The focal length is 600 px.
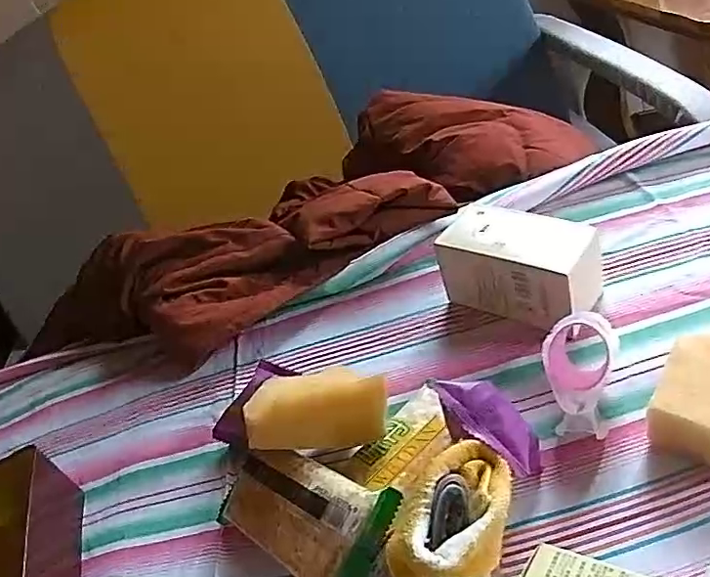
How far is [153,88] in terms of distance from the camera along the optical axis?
0.934 meters

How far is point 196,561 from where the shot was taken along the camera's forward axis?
297mm

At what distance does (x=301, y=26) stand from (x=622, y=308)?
2.415ft

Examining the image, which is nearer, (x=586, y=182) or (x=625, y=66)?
(x=586, y=182)

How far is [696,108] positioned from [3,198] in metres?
1.111

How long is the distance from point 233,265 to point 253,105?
562 millimetres

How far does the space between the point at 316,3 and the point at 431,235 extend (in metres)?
0.602

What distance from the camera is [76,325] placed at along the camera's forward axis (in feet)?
1.805

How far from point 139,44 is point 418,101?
0.501 m

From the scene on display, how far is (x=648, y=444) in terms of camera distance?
0.914 ft

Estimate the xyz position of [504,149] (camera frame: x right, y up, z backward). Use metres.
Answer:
(0.165, 0.157, -0.633)

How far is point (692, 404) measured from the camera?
0.250 meters

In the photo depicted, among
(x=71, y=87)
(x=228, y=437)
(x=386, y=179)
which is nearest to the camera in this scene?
(x=228, y=437)

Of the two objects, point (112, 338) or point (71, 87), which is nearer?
point (112, 338)

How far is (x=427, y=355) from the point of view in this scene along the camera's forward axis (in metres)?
0.383

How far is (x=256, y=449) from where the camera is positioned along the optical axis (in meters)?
0.309

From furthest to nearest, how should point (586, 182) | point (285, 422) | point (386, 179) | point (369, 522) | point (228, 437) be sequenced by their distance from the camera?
point (386, 179) → point (586, 182) → point (228, 437) → point (285, 422) → point (369, 522)

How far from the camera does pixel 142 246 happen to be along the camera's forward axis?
0.477 m

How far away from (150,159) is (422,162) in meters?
0.527

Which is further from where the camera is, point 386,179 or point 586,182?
point 386,179

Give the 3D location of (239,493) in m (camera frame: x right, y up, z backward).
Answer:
(-0.061, -0.109, -0.302)

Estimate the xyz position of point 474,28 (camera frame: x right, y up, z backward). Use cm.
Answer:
(20.9, 43.5, -91.8)

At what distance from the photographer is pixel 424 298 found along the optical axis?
0.430 meters
